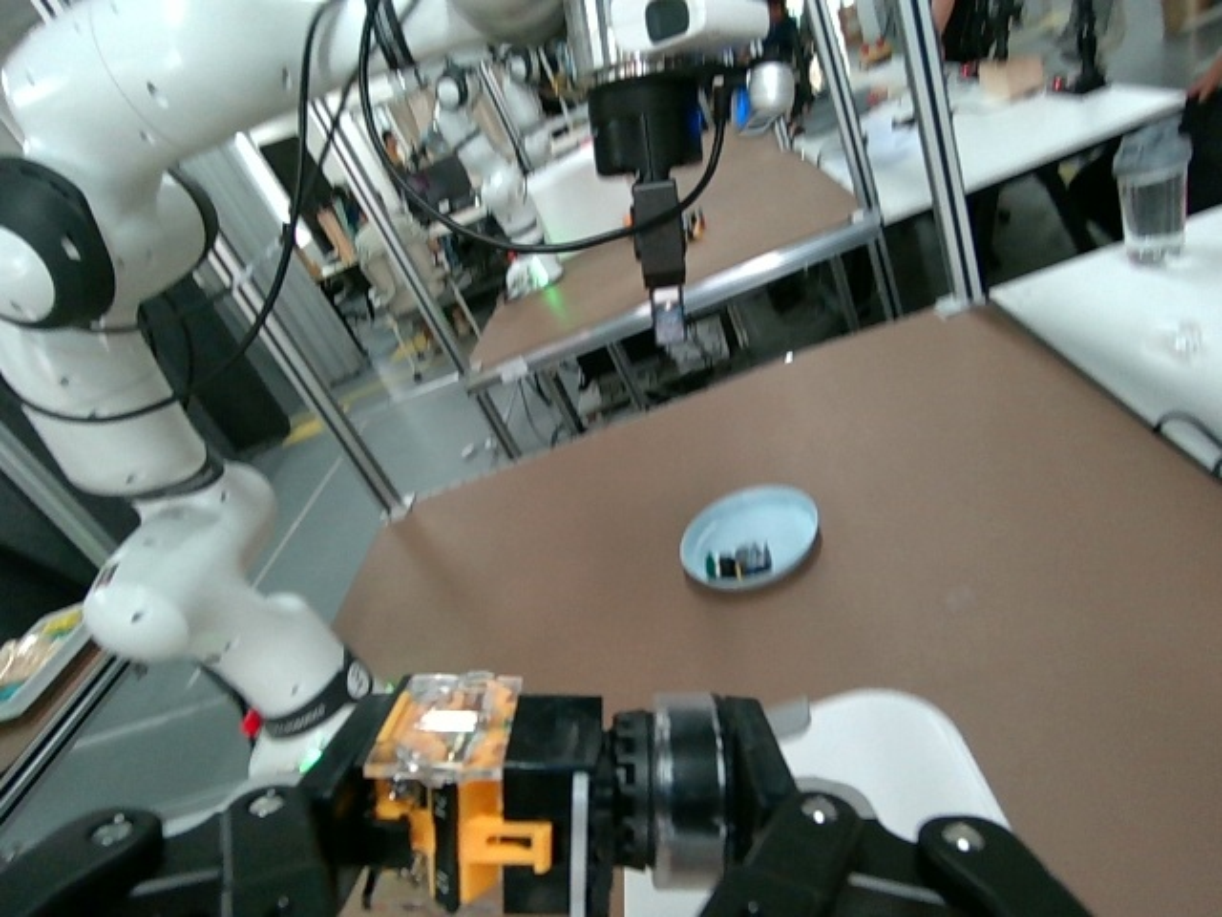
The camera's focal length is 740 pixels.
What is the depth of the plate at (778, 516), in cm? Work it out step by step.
Actual span ≈ 17.5 cm
Opposite edges: (682, 537), (814, 537)
Apparent span = 814 − 682 = 132 px
Distance from the camera = focal length × actual span / apparent span = 740 × 17.5 / 132 = 98.1 cm
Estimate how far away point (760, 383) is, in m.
1.334
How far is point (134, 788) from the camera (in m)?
2.345
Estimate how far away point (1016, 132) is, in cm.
201.8
